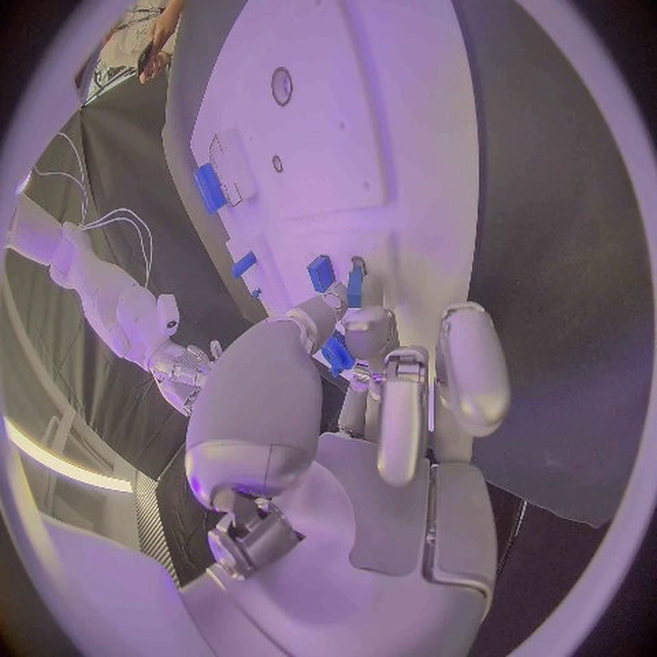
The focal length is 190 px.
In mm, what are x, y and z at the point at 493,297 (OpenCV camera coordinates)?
(96, -16, 85)

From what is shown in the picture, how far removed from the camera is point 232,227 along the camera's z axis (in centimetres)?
28.0

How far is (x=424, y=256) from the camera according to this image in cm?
10.1

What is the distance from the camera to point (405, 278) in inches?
4.75

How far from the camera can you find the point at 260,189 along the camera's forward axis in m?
0.17

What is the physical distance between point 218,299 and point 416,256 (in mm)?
1344

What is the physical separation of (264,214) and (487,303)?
0.22 m

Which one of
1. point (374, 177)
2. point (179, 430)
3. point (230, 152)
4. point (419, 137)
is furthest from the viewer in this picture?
point (179, 430)

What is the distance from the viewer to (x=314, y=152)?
9.9 cm

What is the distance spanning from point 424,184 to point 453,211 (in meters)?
0.02

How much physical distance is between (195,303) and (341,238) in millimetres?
1284

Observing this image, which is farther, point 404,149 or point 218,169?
point 218,169

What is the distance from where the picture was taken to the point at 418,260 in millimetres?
106

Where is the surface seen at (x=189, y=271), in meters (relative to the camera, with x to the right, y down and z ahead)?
(-0.866, -0.289, 0.917)

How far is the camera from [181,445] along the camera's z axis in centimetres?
95.7

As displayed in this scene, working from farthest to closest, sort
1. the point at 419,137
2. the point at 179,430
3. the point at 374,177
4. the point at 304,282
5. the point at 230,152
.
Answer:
the point at 179,430 > the point at 304,282 > the point at 230,152 > the point at 374,177 > the point at 419,137

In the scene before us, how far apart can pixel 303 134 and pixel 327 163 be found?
2.5cm

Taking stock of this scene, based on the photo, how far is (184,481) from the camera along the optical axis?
0.78 m

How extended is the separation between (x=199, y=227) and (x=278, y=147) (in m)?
0.55

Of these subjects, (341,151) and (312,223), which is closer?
(341,151)

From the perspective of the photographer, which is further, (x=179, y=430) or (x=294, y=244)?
(x=179, y=430)

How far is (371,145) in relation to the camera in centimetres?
7.6

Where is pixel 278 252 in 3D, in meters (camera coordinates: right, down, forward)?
(-0.066, -0.078, 0.219)
